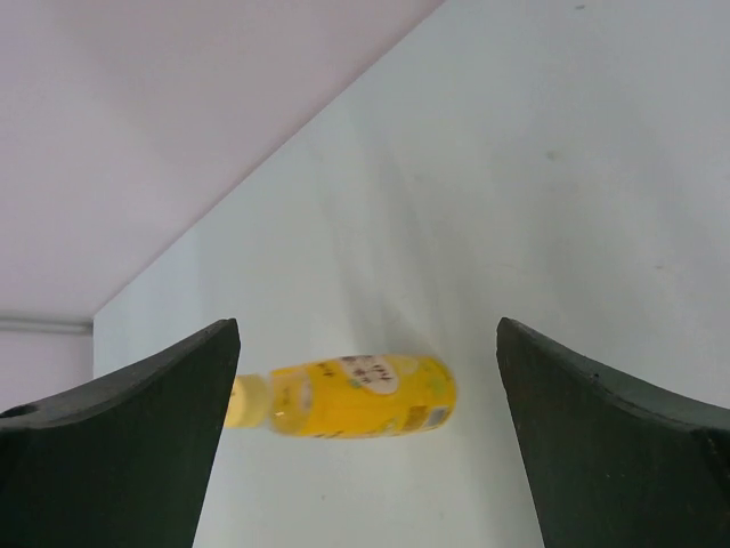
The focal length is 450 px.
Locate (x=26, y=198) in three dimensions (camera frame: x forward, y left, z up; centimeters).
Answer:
(60.7, 47.2, 10.9)

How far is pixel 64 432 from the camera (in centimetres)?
6.6

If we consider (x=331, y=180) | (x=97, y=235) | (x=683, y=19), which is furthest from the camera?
(x=97, y=235)

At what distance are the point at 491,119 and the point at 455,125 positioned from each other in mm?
38

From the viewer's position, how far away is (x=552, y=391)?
104 mm

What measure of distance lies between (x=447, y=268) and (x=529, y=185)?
10.6 cm

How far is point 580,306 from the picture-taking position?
0.353 meters

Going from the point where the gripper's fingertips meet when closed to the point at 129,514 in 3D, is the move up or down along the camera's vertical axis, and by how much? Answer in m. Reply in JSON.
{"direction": "down", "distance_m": 0.028}

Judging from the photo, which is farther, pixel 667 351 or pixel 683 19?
pixel 683 19

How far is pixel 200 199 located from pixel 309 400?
511mm

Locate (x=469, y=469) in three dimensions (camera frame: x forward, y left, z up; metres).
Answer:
(0.386, -0.086, -0.167)

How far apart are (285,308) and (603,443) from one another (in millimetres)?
511

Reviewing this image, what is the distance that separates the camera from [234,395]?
0.248 m

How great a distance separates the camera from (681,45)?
0.340 meters

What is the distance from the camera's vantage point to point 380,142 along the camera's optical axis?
518 millimetres

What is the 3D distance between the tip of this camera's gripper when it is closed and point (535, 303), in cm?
26.5

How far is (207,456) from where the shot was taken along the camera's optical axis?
0.122 metres

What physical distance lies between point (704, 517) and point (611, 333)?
30.7cm

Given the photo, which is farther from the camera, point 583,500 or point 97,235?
point 97,235

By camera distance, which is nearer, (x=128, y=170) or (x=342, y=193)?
(x=342, y=193)

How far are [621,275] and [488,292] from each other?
0.108 metres

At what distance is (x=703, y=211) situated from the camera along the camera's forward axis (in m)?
0.312

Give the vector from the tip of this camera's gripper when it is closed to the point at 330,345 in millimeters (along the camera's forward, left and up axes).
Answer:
(361, 44, -61)

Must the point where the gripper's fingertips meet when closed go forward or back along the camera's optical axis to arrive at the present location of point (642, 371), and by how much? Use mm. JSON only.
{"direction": "forward", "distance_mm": 169}

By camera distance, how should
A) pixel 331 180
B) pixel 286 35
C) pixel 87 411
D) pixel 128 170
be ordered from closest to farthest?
pixel 87 411 < pixel 286 35 < pixel 331 180 < pixel 128 170

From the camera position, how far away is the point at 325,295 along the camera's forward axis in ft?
1.737

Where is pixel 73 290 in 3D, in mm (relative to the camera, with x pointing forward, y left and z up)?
(843, 567, -26)
